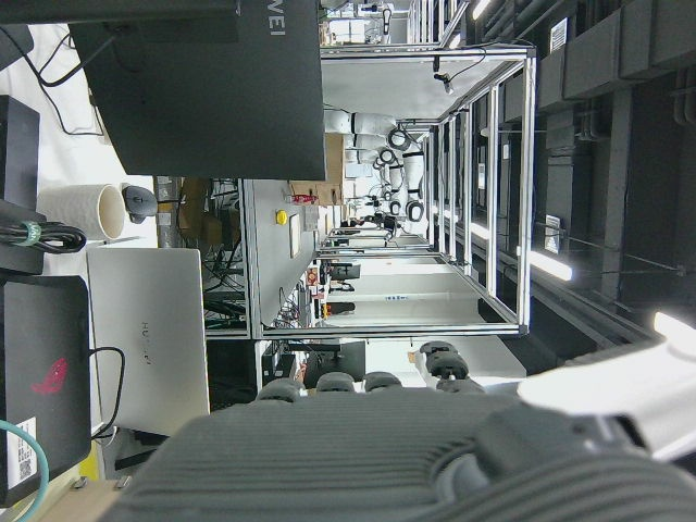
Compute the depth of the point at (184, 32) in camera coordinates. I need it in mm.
615 mm

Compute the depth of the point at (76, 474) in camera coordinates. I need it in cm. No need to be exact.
80 cm

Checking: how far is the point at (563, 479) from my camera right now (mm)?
68 mm

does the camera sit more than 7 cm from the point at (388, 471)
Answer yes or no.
yes

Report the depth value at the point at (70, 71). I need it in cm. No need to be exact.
75 cm

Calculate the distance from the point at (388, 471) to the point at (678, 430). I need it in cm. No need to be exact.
8 cm

